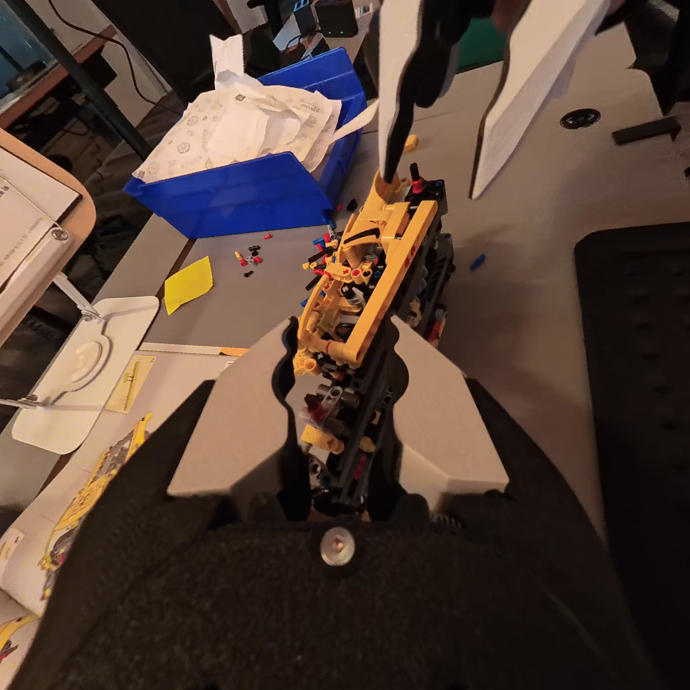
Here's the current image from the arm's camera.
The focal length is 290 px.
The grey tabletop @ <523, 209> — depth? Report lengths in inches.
11.2

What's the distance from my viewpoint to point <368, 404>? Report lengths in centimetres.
14.8

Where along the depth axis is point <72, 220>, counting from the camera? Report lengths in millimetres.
318

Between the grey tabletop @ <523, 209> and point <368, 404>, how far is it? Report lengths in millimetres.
269

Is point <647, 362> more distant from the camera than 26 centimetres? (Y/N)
N

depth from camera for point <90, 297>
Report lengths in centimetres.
162.6

